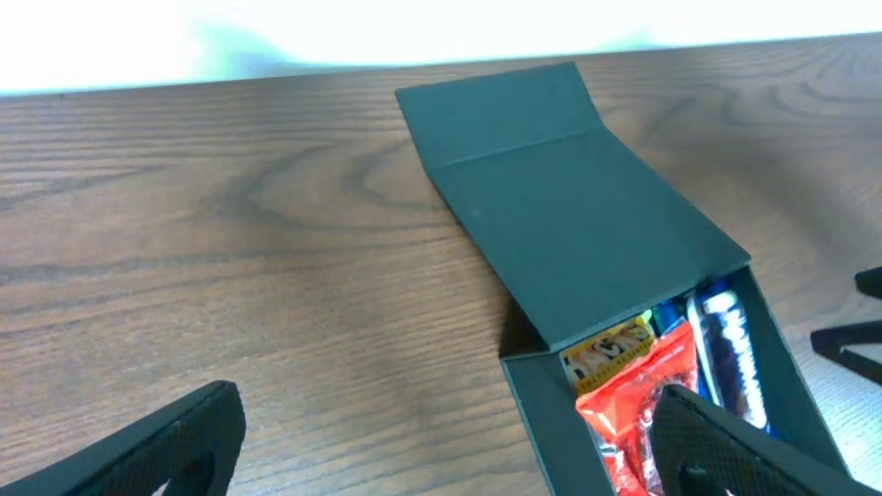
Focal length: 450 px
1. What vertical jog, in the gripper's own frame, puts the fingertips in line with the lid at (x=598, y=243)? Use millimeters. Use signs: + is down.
74
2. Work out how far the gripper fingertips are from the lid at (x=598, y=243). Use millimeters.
275
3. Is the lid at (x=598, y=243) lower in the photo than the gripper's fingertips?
no
